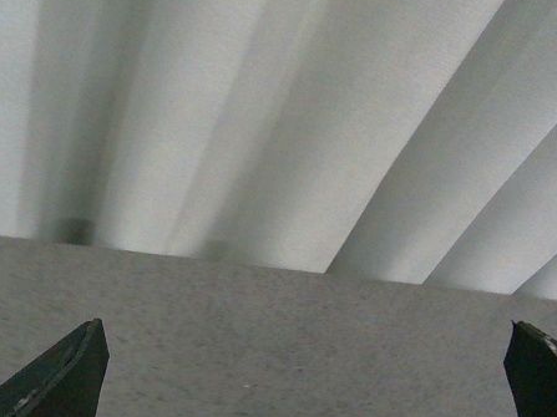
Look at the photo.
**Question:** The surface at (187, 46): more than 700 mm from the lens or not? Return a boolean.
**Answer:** False

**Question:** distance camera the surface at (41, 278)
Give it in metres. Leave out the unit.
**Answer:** 0.38

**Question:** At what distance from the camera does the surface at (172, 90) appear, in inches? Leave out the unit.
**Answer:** 14

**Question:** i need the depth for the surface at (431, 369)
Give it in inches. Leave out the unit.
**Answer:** 19

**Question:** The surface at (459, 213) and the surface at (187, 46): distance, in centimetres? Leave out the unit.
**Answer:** 35

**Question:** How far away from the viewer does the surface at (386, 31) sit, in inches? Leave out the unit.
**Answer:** 15

